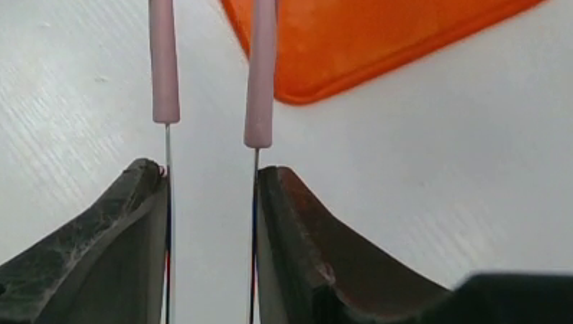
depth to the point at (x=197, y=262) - 369 millimeters
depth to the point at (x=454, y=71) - 362 millimeters
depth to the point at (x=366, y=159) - 367 millimeters
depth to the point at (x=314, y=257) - 86 millimeters
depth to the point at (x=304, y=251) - 89 millimeters
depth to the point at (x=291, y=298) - 82 millimeters
